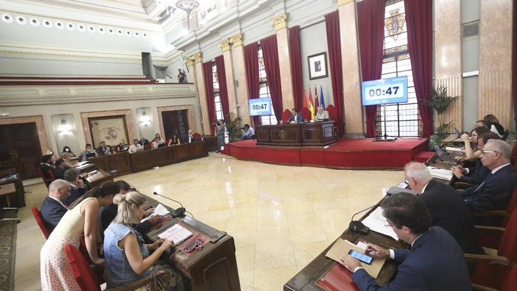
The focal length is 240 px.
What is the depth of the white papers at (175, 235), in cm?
206.4
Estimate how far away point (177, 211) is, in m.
2.484
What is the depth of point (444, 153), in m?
3.398
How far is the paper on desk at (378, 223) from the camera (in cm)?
182.5
